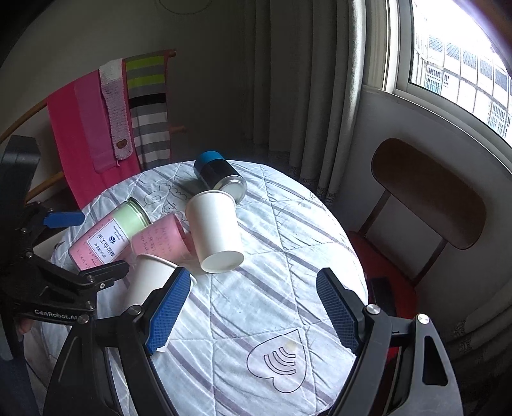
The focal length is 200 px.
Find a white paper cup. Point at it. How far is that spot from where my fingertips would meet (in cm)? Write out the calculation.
Where the fingertips would meet: pixel (254, 273), depth ≈ 12.9 cm
White paper cup: pixel (210, 212), depth ≈ 23.1 cm
Ahead = object depth - fingertip depth = 23.1 - 12.9 = 10.2 cm
Right of the fingertips ≈ -5.1 cm
Down from the fingertips ≈ -4.4 cm
Total distance = √(ahead² + right² + down²) = √(10.2² + (-5.1)² + (-4.4)²) = 12.2 cm
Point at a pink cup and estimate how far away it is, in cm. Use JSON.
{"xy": [164, 239], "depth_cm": 21.7}
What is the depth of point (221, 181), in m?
0.294
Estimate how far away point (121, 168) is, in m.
0.879
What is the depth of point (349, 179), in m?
0.744
